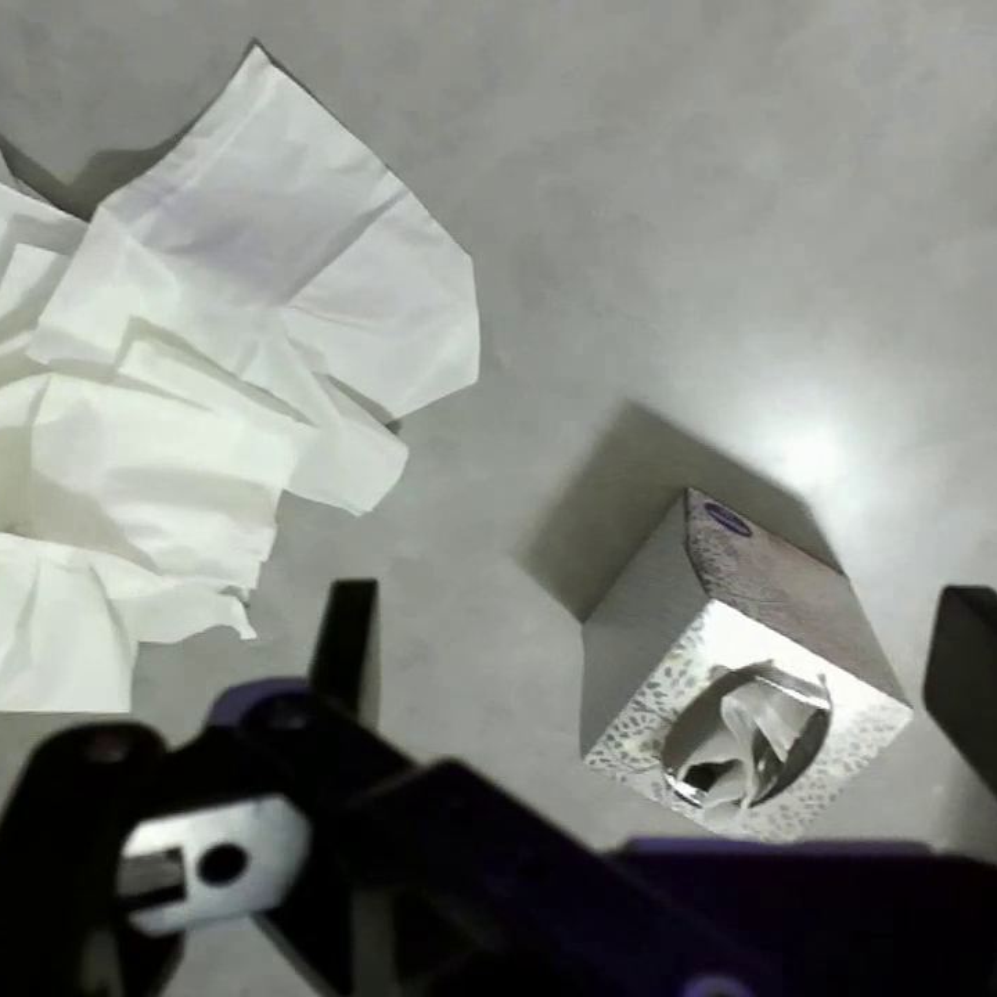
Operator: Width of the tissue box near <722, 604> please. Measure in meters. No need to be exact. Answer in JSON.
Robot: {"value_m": 0.16}
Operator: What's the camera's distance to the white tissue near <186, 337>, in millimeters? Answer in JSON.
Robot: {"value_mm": 535}
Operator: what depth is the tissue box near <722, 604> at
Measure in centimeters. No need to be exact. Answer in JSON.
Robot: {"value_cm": 45}
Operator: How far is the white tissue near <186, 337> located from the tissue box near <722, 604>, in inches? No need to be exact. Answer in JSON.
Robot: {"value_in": 12}
